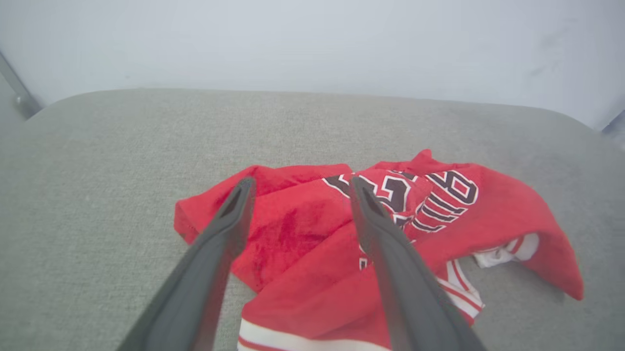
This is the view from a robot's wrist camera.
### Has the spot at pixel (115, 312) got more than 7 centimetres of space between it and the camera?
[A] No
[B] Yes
B

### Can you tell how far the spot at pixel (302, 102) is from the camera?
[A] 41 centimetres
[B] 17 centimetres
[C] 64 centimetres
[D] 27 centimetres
A

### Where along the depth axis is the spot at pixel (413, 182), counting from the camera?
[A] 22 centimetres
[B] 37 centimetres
A

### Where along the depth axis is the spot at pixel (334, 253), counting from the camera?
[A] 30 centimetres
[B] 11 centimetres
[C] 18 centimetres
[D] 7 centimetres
C

